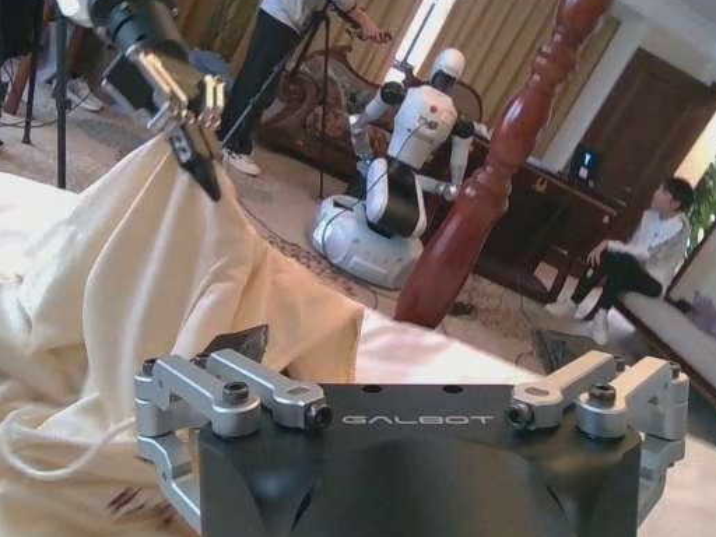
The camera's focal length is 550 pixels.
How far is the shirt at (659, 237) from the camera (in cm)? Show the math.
Real size: about 42.9 cm
Edge pixels: (640, 262), (679, 213)
Size in the image = sqrt((679 - 640)^2 + (262 - 213)^2) = 63 px
Distance = focal length * real size / size in the image = 550 * 42.9 / 63 = 374.5 cm
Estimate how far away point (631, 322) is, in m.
3.506
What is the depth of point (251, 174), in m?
3.140
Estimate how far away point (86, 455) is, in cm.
34.6
